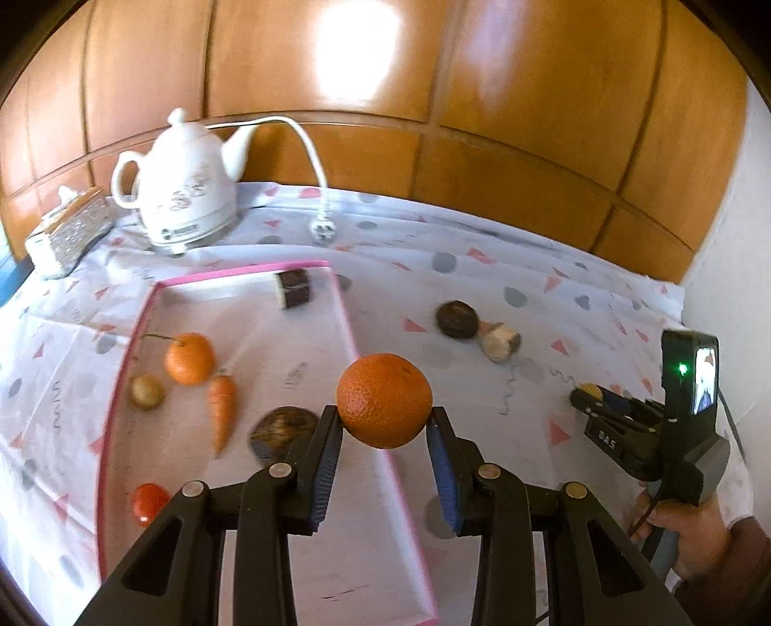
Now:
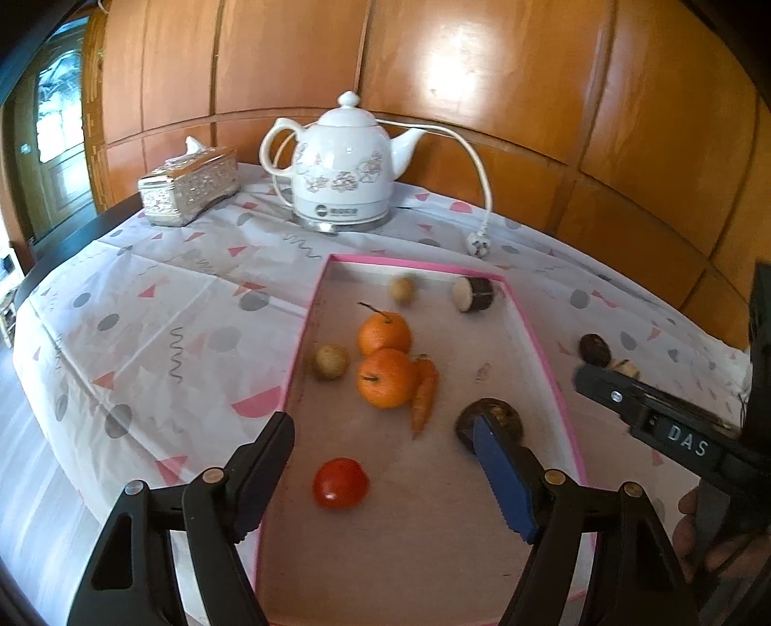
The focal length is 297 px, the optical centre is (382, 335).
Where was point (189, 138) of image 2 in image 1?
[62, 188]
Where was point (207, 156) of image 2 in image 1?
[77, 203]
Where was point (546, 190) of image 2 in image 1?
[404, 154]
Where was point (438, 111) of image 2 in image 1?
[277, 100]
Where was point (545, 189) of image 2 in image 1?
[402, 153]
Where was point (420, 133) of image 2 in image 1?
[253, 129]
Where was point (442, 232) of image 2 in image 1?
[289, 224]
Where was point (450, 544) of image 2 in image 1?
hidden
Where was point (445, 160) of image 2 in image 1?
[291, 147]
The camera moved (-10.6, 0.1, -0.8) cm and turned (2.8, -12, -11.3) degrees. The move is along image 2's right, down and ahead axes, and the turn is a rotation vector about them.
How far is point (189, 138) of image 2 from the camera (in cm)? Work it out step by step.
Same point in image 1: (62, 188)
Lens distortion: too large to triangulate
Estimated depth ≈ 35.2 cm
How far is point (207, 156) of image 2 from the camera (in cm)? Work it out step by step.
Same point in image 1: (77, 203)
Lens distortion: too large to triangulate
Estimated depth ≈ 37.2 cm
